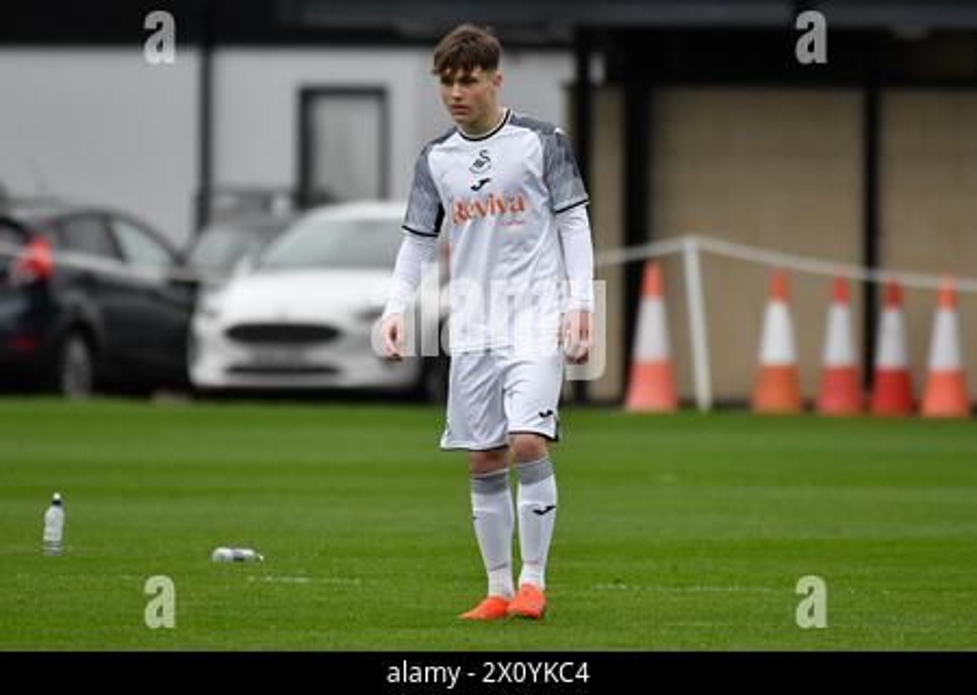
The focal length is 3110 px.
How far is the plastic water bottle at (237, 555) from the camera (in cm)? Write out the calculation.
Edge pixels: (210, 555), (262, 555)
True size ~ 21.1 cm
Size in pixels = 262 - 210 = 52 px
Depth = focal length * true size / size in pixels = 3110 * 21.1 / 52 = 1261.9 cm
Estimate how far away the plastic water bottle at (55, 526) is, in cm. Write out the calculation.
Edge pixels: (56, 492), (51, 554)
True size ~ 24.7 cm
Size in pixels = sqrt((56 - 51)**2 + (554 - 492)**2) = 62 px
Depth = focal length * true size / size in pixels = 3110 * 24.7 / 62 = 1239.0 cm
